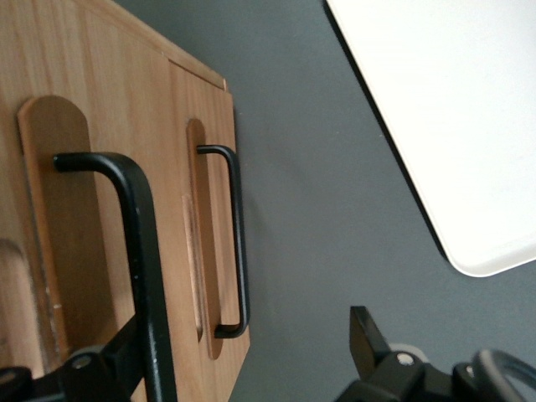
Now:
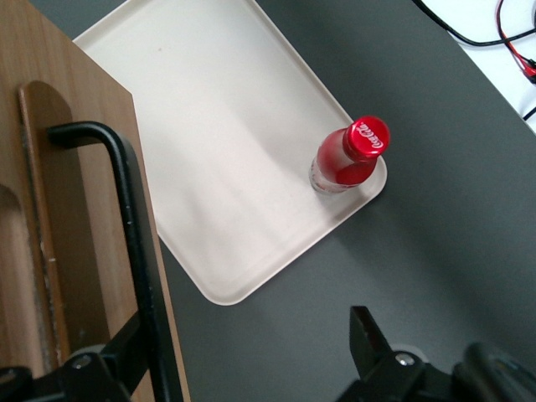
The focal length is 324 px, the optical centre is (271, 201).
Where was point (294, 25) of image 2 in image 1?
out of view
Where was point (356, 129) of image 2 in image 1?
out of view
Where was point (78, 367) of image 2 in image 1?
on the gripper
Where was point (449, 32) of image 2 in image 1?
out of view
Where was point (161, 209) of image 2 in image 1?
[419, 161]
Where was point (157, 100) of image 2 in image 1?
[446, 29]
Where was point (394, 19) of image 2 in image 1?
out of view
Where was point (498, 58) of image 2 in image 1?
out of view
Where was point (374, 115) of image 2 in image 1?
out of view
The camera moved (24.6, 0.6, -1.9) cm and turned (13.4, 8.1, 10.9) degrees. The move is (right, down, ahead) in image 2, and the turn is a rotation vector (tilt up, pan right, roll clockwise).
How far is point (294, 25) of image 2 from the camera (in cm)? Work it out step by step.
Match in image 1: out of view, so can't triangulate
Estimated depth: about 40.7 cm
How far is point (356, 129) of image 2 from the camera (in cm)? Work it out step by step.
Match in image 1: out of view, so can't triangulate
Estimated depth: about 21.3 cm
